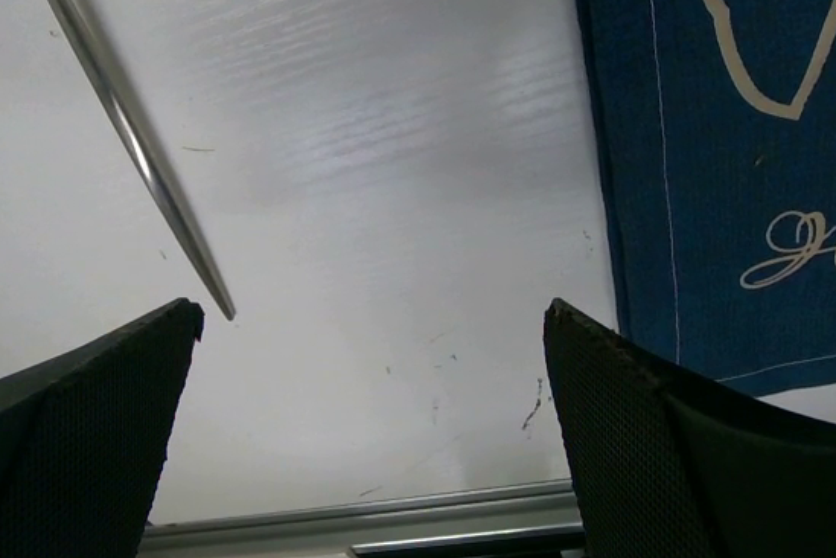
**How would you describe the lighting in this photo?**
Somewhat dim, with soft glare

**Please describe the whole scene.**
Two dark, textured gripper fingers reach in from the bottom corners over a scuffed white surface. A thin metallic rod-like object lies at the upper left, and a blue cloth with pale stitching and beige printed designs lies on the right. A metal edge runs along the bottom.

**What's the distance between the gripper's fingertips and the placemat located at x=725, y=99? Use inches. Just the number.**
5.3

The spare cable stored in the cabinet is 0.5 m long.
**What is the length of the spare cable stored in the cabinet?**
The spare cable is 0.5 m long.

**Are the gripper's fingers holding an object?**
No, nothing is between them.

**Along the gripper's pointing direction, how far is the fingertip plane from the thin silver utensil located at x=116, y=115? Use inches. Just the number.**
3.2

